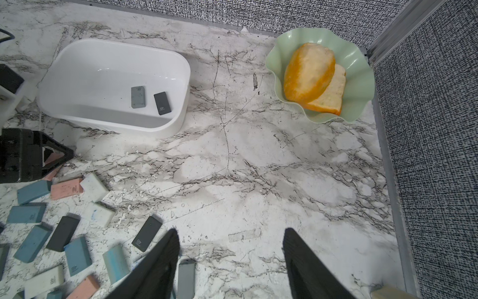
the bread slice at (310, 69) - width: 8.8 centimeters.
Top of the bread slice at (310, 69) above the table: 9.1 centimeters.
